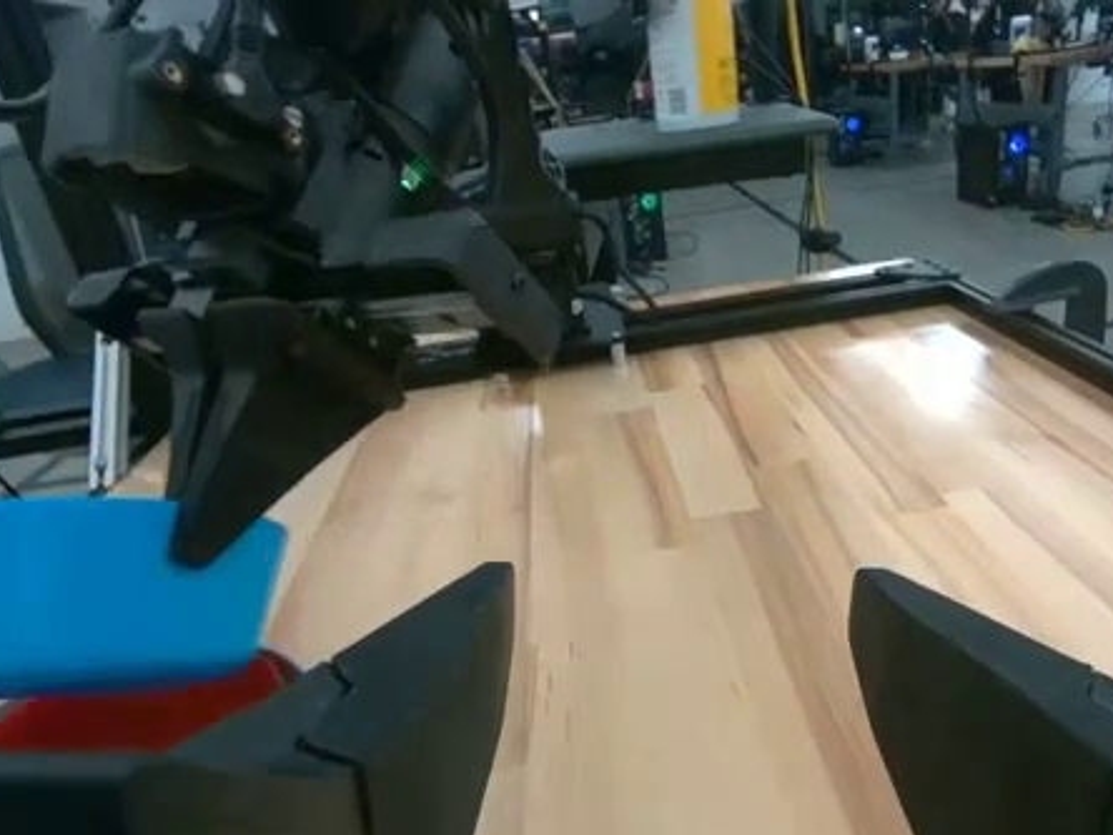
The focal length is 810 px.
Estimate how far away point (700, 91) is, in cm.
101.2
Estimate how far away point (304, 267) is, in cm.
23.8
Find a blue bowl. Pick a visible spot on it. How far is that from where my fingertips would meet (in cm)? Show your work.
Where the fingertips would meet: at (701, 592), depth ≈ 10.9 cm
Blue bowl: at (31, 598), depth ≈ 21.1 cm
Ahead = object depth − fingertip depth = 21.1 − 10.9 = 10.2 cm
Right of the fingertips ≈ -16.6 cm
Down from the fingertips ≈ 1.9 cm
Straight-line distance = √(ahead² + right² + down²) = √(10.2² + (-16.6)² + 1.9²) = 19.6 cm
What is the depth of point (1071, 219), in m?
3.657
